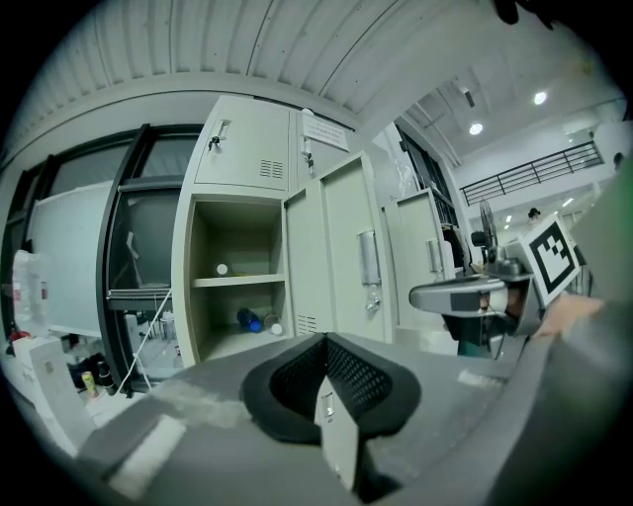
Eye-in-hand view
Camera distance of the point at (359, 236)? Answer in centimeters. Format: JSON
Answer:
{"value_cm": 24.6}
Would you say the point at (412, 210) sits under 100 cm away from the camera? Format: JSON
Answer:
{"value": true}
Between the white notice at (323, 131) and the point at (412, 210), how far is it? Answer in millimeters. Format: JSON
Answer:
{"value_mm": 490}
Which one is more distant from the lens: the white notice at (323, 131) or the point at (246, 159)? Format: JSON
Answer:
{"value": "white notice at (323, 131)"}
